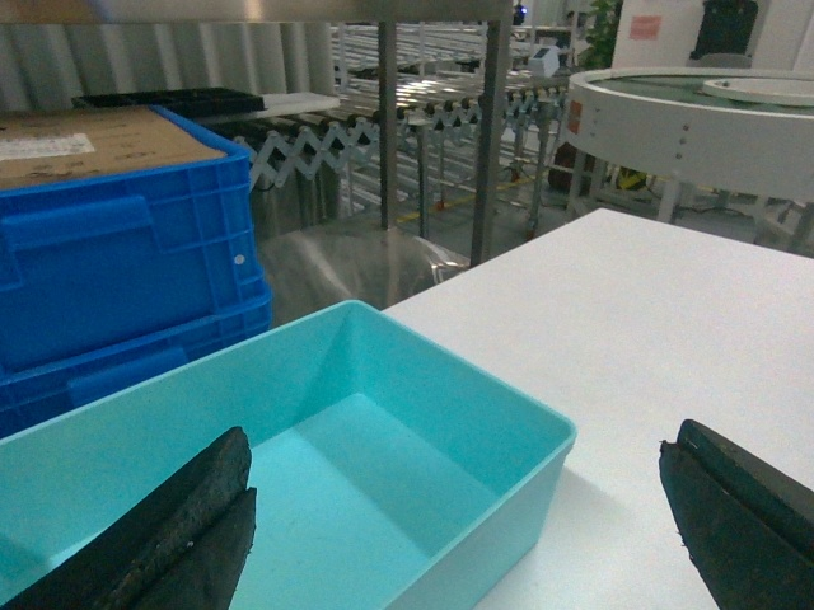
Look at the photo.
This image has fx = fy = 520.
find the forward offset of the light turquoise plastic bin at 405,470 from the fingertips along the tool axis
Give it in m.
Still 0.223 m.
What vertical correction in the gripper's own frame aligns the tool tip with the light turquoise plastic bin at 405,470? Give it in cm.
You'd move 25.3 cm down.
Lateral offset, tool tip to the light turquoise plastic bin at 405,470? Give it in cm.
I'd say 1.8 cm left.
